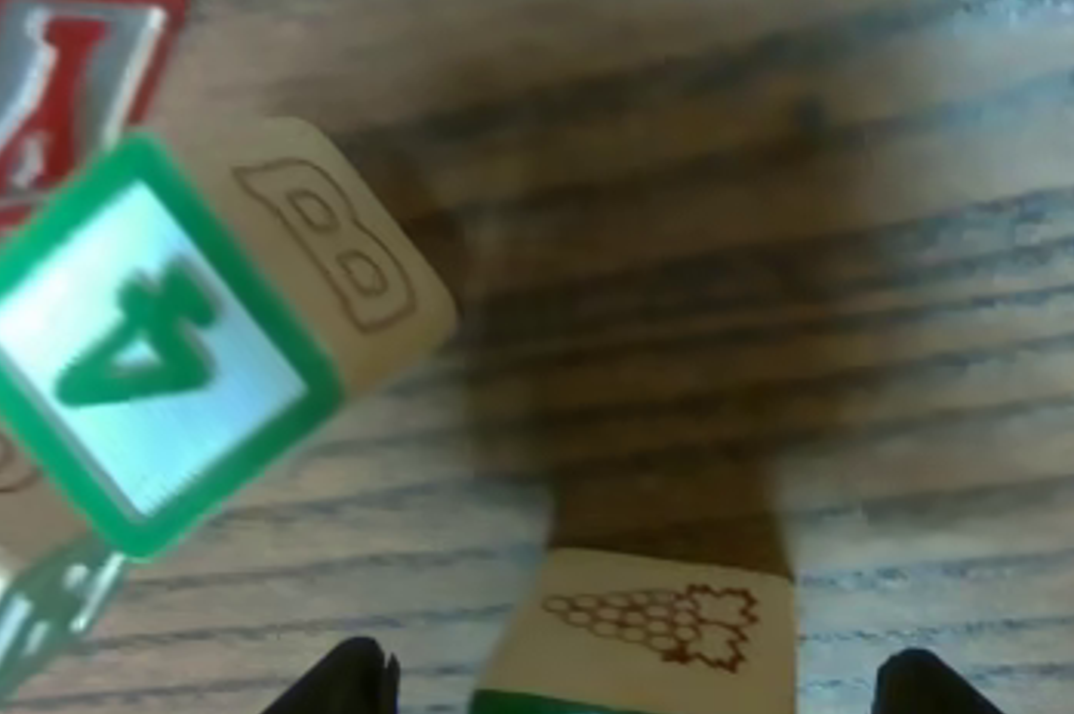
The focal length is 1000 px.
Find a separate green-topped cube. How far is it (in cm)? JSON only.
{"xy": [161, 340], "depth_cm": 8.6}
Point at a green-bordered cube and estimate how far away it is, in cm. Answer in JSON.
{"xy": [632, 703], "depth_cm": 8.9}
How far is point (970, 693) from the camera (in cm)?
8.1
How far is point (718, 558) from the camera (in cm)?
11.6
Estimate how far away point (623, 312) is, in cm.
11.1
